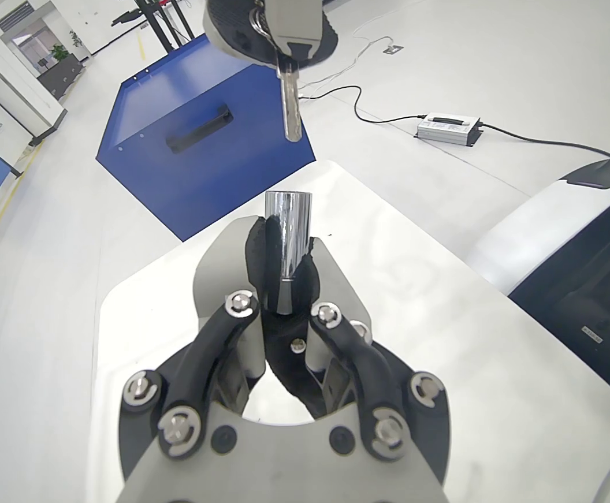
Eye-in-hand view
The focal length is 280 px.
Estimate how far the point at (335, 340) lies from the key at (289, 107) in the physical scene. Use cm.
~9.7 cm

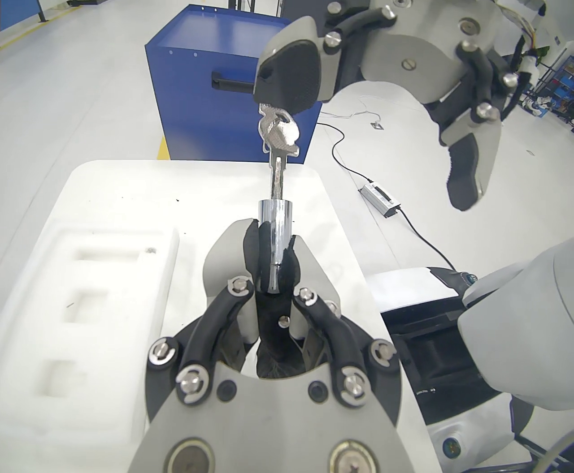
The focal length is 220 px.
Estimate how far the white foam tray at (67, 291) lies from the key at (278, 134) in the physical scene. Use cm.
~36.8 cm

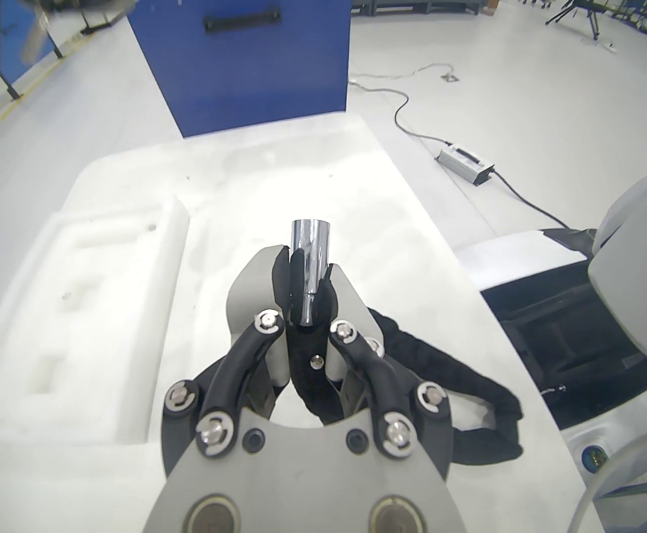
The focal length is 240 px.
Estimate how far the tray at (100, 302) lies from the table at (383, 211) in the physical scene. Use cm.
~38.0 cm

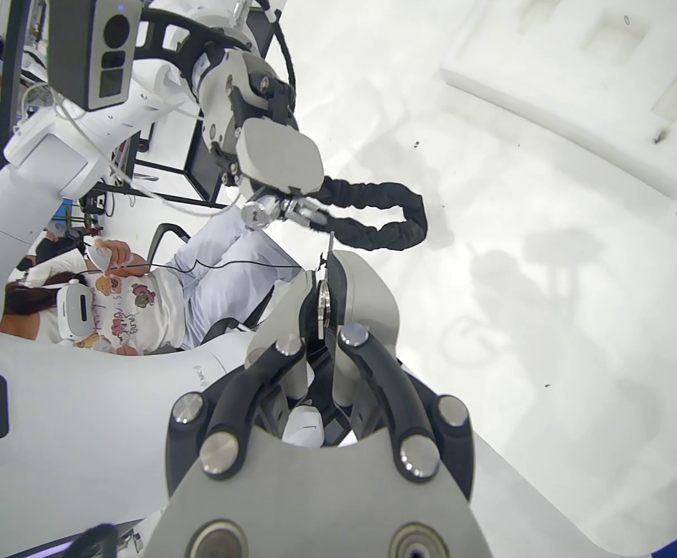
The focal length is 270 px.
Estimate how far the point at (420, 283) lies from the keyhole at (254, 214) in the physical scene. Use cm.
~31.4 cm

